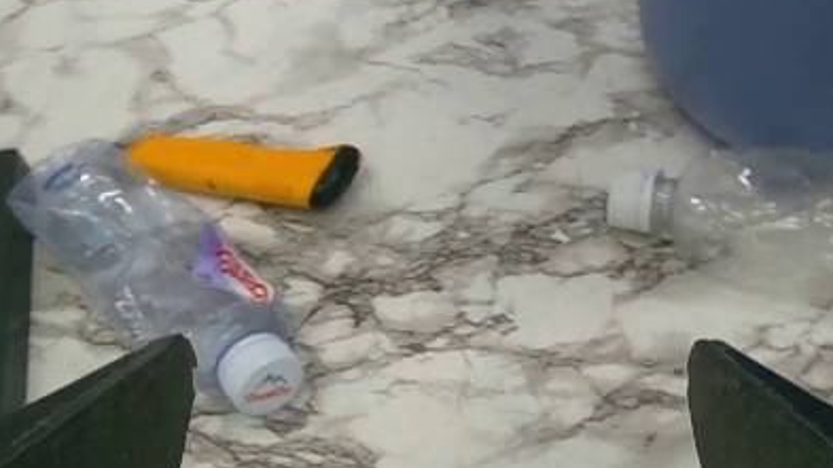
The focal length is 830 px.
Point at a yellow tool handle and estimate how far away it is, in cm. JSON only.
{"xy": [242, 170], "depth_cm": 42.2}
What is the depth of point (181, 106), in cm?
47.4
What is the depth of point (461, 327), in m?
0.392
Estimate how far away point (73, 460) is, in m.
0.105
